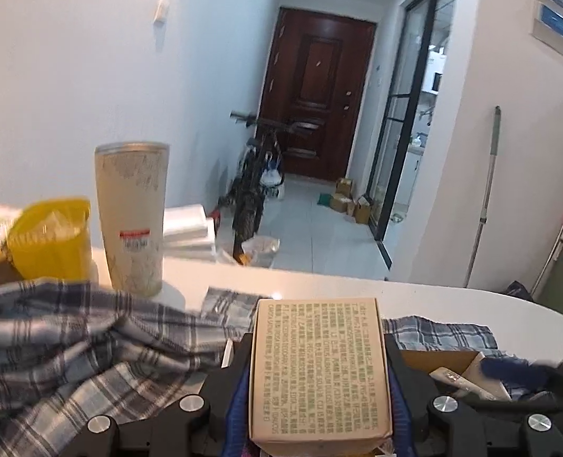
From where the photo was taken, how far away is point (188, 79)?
1452 mm

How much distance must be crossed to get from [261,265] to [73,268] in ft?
4.296

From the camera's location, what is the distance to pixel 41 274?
0.267m

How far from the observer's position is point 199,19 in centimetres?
132.6

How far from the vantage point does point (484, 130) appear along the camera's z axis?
122.8 centimetres

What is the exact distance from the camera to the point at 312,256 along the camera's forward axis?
218.9 cm

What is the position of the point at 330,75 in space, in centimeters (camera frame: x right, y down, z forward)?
(55.3, -188.0, 362.3)

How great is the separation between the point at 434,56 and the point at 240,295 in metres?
2.434

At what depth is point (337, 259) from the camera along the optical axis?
2198 millimetres

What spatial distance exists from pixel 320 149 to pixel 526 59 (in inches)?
117.65

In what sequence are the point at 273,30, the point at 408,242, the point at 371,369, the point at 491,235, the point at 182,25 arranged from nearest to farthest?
the point at 371,369 < the point at 182,25 < the point at 491,235 < the point at 408,242 < the point at 273,30

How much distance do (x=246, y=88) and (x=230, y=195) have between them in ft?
3.495

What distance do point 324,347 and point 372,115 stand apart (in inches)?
137.54

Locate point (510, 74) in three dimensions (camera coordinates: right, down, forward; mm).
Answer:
(1032, -763, 1109)

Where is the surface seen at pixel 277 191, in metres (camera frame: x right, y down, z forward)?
(-0.041, -0.317, 2.785)

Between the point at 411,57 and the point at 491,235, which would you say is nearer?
the point at 491,235

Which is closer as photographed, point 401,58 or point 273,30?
point 401,58

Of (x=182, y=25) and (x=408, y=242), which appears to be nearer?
(x=182, y=25)

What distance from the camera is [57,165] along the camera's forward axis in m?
0.680

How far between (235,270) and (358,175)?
3.221 m

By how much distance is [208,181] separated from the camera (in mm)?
2266

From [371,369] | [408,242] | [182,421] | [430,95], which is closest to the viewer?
[182,421]

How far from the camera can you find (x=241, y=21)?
2.057 metres
